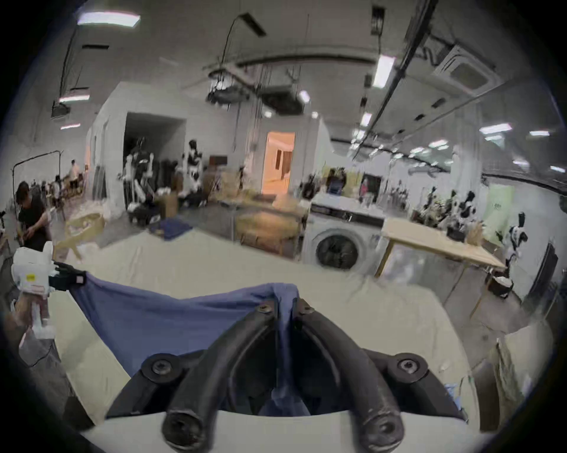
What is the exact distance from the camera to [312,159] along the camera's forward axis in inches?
224.98

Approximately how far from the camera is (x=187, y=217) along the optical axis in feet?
9.595

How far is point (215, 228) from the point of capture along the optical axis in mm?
2655

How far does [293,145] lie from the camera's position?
576.4 cm

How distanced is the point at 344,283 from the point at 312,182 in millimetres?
2035

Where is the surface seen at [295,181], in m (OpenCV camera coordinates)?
(0.457, -1.700, 6.119)

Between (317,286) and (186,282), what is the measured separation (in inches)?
23.61

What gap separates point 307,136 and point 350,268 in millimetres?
5525

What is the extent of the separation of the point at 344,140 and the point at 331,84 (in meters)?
2.701

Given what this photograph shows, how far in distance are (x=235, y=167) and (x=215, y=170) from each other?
4.080 feet

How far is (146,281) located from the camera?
556mm

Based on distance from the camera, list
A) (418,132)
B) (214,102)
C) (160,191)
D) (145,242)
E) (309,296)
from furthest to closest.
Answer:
(418,132) > (214,102) > (160,191) > (145,242) > (309,296)

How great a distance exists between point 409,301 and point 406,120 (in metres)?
9.172

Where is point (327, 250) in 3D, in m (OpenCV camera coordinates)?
(0.363, 0.197, 1.363)

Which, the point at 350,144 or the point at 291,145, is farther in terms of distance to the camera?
the point at 350,144

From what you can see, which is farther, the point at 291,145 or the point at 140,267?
the point at 291,145

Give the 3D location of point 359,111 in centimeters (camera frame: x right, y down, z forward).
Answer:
(355.4, -540.1, 612.9)

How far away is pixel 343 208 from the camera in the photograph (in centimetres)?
117.0

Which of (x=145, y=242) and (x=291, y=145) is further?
(x=291, y=145)

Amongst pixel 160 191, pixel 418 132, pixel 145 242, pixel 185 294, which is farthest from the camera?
pixel 418 132

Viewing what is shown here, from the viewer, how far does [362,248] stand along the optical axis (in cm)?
119.6

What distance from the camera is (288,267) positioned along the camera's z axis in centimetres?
88.8

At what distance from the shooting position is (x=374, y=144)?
6.576 metres
